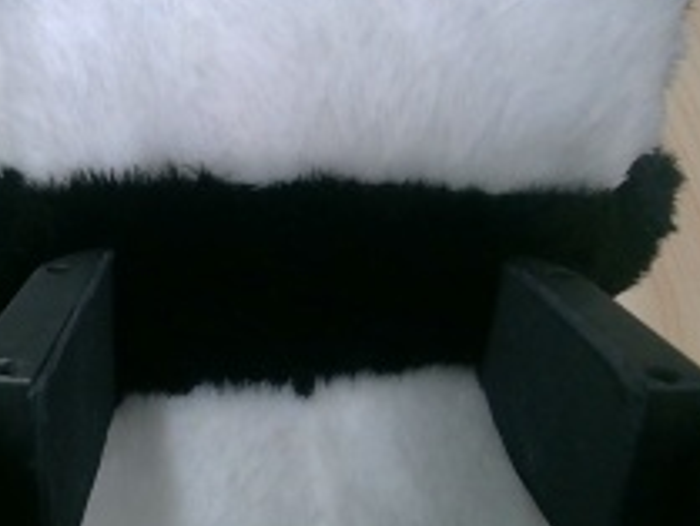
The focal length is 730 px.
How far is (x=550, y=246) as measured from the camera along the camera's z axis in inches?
3.99

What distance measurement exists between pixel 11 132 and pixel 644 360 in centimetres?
7.7

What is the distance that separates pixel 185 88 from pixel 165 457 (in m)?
0.048

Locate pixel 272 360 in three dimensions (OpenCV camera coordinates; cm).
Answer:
(-1.1, 1.3, 9.8)

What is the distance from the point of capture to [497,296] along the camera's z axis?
0.100 meters

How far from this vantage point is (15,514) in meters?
0.064

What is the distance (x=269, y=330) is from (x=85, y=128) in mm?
35

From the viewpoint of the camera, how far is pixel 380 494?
0.095 m

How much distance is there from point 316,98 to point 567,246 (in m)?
0.040

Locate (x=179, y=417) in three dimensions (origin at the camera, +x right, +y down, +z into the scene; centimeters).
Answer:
(-2.3, 2.1, 9.6)

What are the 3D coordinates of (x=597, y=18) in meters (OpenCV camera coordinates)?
(0.029, -0.029, 0.093)

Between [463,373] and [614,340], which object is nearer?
[614,340]

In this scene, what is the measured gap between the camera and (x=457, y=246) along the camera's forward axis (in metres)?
0.098

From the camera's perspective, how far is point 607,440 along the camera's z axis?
7.6 centimetres

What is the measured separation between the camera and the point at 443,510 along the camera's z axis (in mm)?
95

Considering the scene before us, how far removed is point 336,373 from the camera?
0.326ft

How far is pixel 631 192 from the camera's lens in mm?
103
